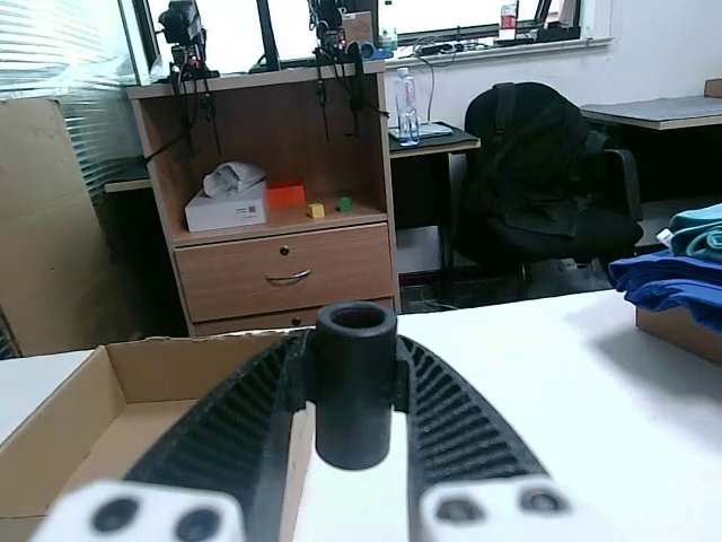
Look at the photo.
Q1. What distance separates the point at (660, 481) from the camera?
A. 24.8 cm
B. 8.0 cm
C. 43.7 cm
D. 14.1 cm
A1. A

Q2. What distance separates the orange block at (285, 195) from the camera?
A. 59.3 cm
B. 111.9 cm
A2. B

Q3. What distance separates the white box at (225, 209) from the camera?
A. 359.1 cm
B. 101.2 cm
C. 190.6 cm
D. 53.7 cm
A3. B

Q4. What distance separates the point at (681, 416) from the camera?
A. 52.2 cm
B. 28.6 cm
C. 95.4 cm
A4. B

Q5. What distance separates the point at (667, 378) from the camera?
A. 31.7 cm
B. 47.6 cm
A5. A

Q6. What distance separates the point at (375, 517) from the camera?
A. 51.6 cm
B. 5.8 cm
C. 12.0 cm
D. 24.9 cm
A6. D

